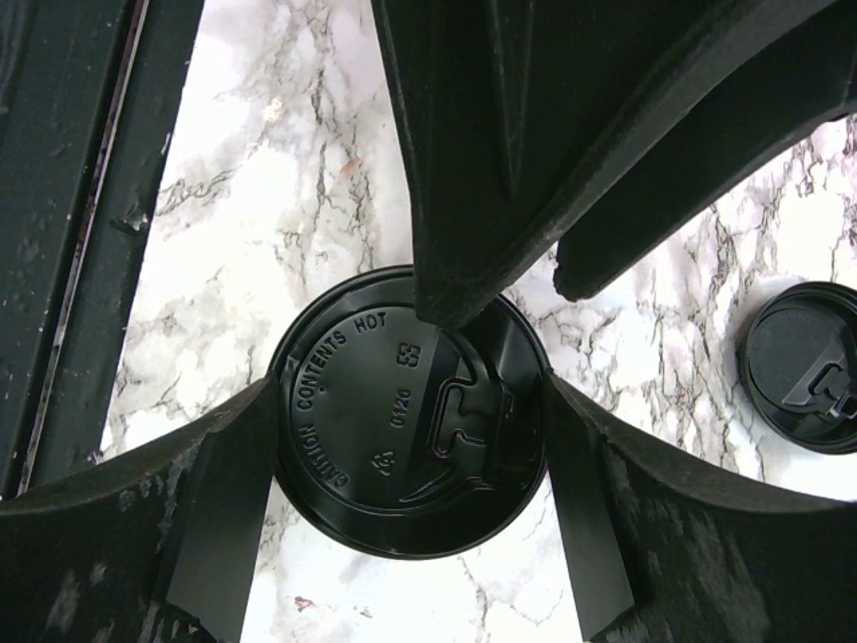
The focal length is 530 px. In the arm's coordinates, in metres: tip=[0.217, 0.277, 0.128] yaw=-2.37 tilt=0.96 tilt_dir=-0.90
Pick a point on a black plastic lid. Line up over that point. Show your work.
Black plastic lid: at (411, 441)
Going straight down, the gripper lands at: (410, 393)
Gap right in the image ≈ 0.000 m
Gap up in the image ≈ -0.014 m
Image right, in the arm's axes = (cos(yaw), sin(yaw)) = (cos(-2.37), sin(-2.37)) = (-0.717, -0.697)
Image up, in the arm's axes = (-sin(yaw), cos(yaw)) = (0.697, -0.717)
Move = gap right × image right + gap up × image up = 0.000 × (-0.717, -0.697) + (-0.014) × (0.697, -0.717) = (-0.010, 0.010) m
Target = tip + move = (0.217, 0.277) + (-0.010, 0.010) = (0.207, 0.287) m
Distance to move = √((-0.010)² + 0.010²) = 0.014 m
Lined up to begin with (within 0.02 m)? 0.014 < 0.02, so yes
